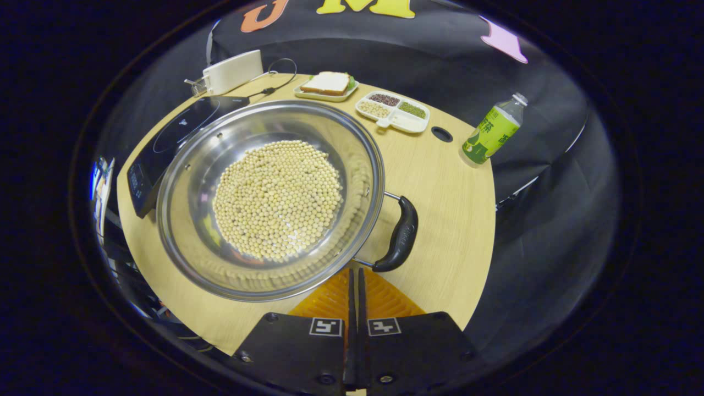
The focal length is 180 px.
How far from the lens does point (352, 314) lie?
0.078 meters

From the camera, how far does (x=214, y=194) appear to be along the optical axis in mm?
192

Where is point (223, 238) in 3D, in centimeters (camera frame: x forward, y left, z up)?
(17.2, 16.1, -5.1)

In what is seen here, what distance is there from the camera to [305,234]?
19.3 centimetres

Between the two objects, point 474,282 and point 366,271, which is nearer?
point 366,271

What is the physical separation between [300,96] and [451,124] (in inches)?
15.69

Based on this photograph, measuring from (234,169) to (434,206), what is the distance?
0.998 ft

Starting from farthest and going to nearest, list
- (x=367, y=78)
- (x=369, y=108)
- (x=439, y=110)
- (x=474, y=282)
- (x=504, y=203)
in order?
(x=504, y=203), (x=367, y=78), (x=439, y=110), (x=369, y=108), (x=474, y=282)

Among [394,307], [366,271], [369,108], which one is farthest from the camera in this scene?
[369,108]

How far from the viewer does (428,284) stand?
189mm

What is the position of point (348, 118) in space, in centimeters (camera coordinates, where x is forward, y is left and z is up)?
(19.1, 0.6, 11.4)

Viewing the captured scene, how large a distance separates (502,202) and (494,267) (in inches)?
16.34

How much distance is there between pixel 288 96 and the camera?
0.364m

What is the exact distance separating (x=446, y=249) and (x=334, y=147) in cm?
22.0

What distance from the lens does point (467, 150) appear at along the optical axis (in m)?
0.289

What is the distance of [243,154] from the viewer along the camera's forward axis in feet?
0.722

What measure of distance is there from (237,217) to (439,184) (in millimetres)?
307

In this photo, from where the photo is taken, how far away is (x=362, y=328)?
63mm

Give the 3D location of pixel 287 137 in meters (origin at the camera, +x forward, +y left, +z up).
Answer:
(0.235, 0.097, 0.110)

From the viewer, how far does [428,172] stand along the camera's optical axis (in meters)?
0.279

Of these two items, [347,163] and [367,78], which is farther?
[367,78]

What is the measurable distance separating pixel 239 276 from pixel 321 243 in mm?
99

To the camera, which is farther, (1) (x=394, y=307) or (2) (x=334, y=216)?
(2) (x=334, y=216)
